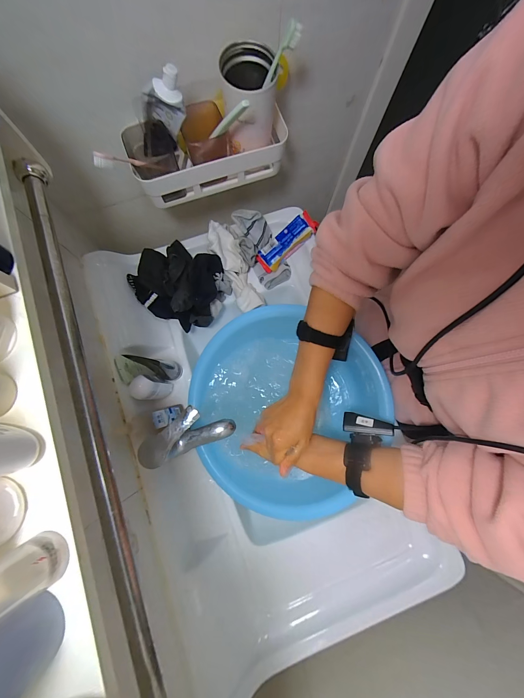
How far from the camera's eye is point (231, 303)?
60.7 centimetres

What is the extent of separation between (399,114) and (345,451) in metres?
0.787

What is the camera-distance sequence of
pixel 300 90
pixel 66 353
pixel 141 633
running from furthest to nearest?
1. pixel 300 90
2. pixel 66 353
3. pixel 141 633

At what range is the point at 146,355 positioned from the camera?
1.761 feet

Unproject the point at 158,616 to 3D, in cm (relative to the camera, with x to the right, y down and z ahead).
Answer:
(-15.7, 40.5, 40.8)

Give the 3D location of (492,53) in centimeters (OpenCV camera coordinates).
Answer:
(13.7, -17.6, 16.0)

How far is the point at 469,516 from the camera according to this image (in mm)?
251

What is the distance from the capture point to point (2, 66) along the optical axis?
32.8cm

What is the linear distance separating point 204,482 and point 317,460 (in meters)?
0.260

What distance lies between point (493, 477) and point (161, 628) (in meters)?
0.499

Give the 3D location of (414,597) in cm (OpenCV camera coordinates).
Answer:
(26.1, 42.6, 46.1)

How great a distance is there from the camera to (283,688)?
0.476 meters

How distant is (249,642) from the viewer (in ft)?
1.463

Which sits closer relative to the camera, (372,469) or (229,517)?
(372,469)

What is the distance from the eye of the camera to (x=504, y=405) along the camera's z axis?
0.695 feet

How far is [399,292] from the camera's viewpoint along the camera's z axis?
0.982ft

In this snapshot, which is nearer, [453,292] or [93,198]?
[453,292]

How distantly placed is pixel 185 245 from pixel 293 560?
677mm

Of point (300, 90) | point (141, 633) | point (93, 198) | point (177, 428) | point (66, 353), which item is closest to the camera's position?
point (141, 633)

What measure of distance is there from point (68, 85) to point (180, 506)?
0.687 metres

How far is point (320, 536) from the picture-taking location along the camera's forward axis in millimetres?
528

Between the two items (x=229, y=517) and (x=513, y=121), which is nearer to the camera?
(x=513, y=121)

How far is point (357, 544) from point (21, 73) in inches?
35.16
